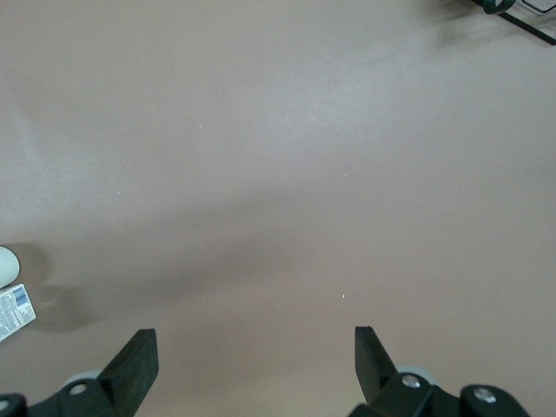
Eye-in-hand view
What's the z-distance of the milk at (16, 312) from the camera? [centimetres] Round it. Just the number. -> 60
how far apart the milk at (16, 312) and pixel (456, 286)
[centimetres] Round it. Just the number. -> 80
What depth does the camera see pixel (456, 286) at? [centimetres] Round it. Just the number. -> 62
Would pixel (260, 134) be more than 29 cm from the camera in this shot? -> yes
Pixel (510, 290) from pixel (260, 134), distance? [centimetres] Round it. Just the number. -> 54
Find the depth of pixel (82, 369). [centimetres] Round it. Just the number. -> 65
